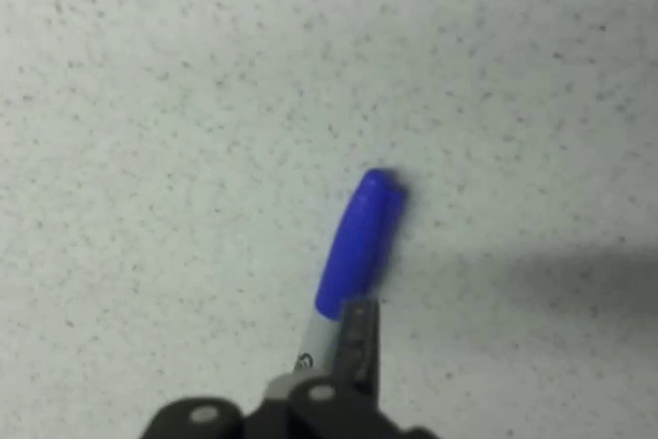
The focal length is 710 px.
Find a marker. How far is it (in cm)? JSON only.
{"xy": [375, 205], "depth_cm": 20.1}
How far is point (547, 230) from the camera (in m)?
0.204
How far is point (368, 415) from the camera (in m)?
0.113
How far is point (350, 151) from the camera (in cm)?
19.8
